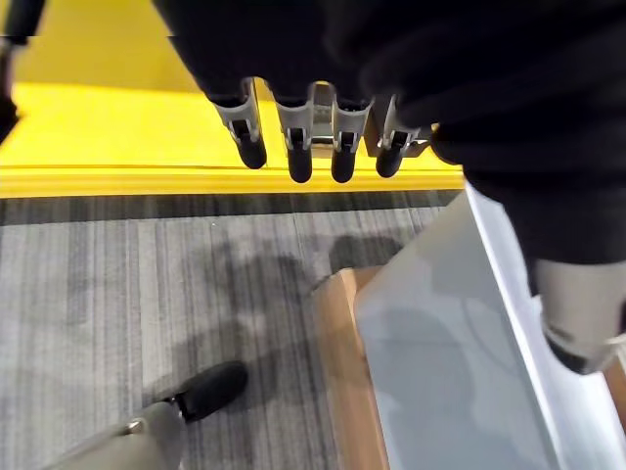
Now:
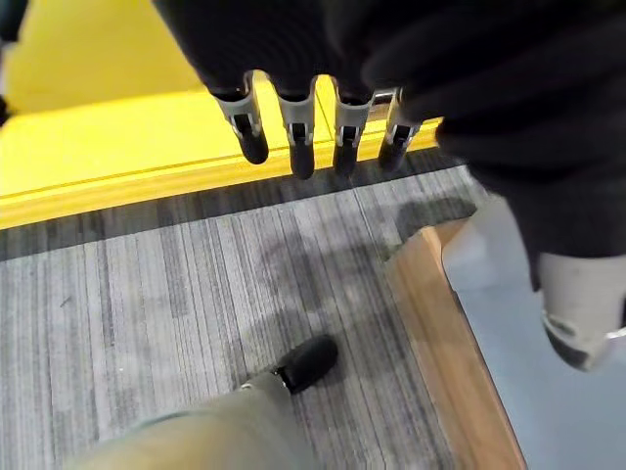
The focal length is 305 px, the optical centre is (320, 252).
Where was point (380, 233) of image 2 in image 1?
[313, 262]
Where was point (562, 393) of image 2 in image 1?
[431, 459]
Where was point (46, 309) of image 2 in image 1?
out of view
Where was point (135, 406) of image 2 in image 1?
[7, 419]
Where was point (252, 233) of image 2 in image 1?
[178, 243]
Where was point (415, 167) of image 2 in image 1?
[356, 203]
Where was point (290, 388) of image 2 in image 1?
[187, 416]
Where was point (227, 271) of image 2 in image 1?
[141, 281]
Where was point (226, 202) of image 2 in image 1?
[154, 205]
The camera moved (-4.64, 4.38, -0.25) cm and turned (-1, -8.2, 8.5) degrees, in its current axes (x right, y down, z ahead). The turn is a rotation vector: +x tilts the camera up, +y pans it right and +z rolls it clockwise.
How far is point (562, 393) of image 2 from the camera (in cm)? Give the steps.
Match in image 1: (431, 459)
Lens distortion: small
Without the rotation = (431, 459) rotated by (1, 8.2, -8.5) degrees = (514, 443)
Parallax in y = 443 − 393 = 50 px
Pixels from centre = 443 − 252 = 191 px
Depth = (focal length × move down − pixels from centre × move ahead) / parallax = (305 × 4.38 − 191 × (-0.25)) / 50 = (1335.9 − (-47.75)) / 50 = 1383.65 / 50 = 27.7 cm
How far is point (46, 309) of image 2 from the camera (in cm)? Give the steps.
Match in image 1: out of view, so can't triangulate
Depth ≈ 53.5 cm
